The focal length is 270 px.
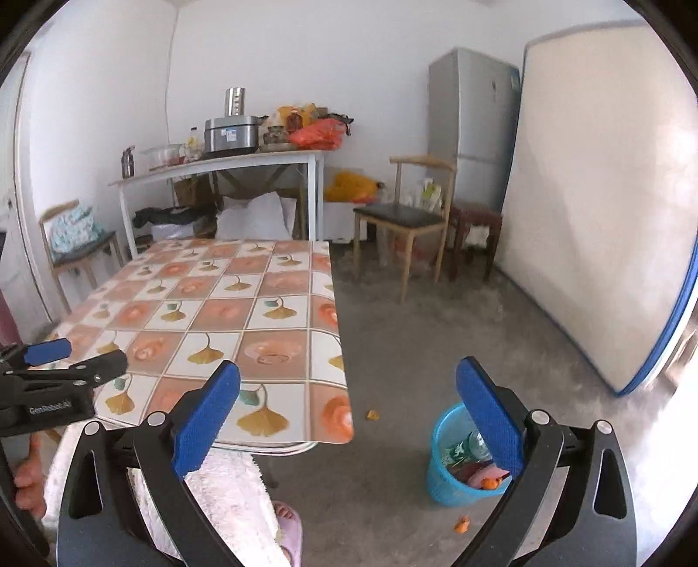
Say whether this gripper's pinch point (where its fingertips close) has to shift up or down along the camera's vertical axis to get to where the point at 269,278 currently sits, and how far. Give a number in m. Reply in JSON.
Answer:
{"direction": "up", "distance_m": 0.056}

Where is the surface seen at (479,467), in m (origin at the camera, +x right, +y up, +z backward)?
(0.292, -0.392, -0.436)

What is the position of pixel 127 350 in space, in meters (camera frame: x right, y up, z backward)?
(-0.338, -0.096, -0.303)

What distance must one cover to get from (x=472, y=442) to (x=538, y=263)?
4.558 ft

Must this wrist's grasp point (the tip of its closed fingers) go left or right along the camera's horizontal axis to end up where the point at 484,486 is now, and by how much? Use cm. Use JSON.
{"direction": "right", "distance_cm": 28.6}

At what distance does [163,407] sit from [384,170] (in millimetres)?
2478

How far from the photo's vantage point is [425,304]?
135.6cm

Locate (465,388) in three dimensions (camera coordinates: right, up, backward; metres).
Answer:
(0.051, -0.043, -0.101)

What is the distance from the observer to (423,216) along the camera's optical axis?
4.463ft

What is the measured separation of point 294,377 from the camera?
0.973 ft

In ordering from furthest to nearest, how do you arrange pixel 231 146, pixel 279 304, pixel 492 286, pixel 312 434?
pixel 492 286 → pixel 231 146 → pixel 279 304 → pixel 312 434

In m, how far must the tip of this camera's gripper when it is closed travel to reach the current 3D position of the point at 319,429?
0.153

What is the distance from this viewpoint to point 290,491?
53.9cm

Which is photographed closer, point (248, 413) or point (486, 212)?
point (248, 413)

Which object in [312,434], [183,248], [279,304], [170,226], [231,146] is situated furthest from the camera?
[170,226]

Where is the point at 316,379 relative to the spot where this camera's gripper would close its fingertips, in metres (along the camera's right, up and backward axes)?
(-0.036, -0.069, -0.169)

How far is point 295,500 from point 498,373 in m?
0.853

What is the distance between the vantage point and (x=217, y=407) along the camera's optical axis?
0.088 metres

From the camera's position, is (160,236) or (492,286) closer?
(160,236)

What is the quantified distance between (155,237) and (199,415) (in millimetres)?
1669

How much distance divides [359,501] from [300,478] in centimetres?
17.0

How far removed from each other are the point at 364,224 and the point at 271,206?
0.718m

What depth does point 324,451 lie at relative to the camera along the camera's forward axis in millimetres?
658

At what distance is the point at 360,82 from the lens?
1871 mm

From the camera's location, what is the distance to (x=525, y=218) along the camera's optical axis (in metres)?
1.445

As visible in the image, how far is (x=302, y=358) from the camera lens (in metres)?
0.327
